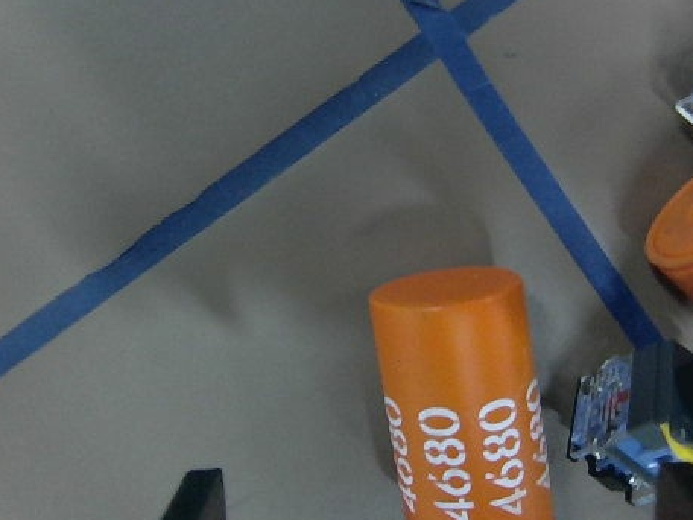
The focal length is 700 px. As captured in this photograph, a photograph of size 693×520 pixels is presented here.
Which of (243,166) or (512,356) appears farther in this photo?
(243,166)

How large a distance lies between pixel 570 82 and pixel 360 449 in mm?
137

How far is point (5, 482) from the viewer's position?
0.762 feet

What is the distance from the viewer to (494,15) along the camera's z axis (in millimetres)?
214

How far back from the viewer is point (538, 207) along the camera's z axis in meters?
0.225

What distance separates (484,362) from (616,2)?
12.3cm

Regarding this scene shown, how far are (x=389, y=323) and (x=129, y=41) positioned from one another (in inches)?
4.47

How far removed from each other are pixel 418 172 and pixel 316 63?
0.046 metres

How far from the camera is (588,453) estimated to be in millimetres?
211

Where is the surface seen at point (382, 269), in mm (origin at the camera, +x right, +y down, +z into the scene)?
(12, 3, 226)

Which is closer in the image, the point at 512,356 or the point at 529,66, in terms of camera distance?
the point at 512,356

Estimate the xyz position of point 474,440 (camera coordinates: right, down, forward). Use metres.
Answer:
(0.034, 0.048, 0.189)

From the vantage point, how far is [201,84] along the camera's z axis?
213 mm

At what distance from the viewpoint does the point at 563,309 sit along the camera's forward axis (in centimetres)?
23.2

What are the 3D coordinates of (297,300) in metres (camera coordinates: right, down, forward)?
(-0.016, 0.013, 0.226)

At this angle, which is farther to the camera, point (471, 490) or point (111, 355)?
point (111, 355)

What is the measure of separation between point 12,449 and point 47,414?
1.6 cm

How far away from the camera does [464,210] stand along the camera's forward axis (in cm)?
22.4

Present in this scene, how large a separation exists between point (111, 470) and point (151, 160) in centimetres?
10.1

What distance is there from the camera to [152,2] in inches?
8.21

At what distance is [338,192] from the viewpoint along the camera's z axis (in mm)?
221
